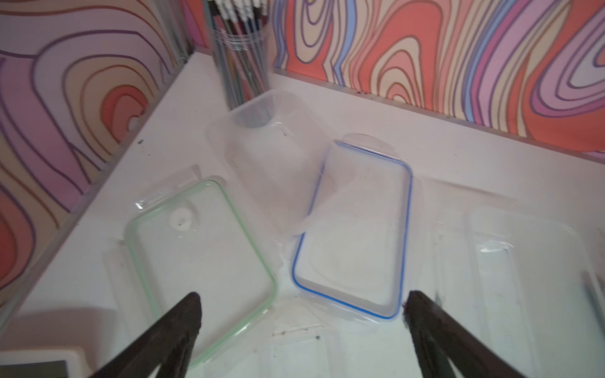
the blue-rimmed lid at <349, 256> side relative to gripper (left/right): Right.
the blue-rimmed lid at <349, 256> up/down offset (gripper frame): Down 13.3 cm.
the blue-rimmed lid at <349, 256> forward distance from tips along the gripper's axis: 16.6 cm.
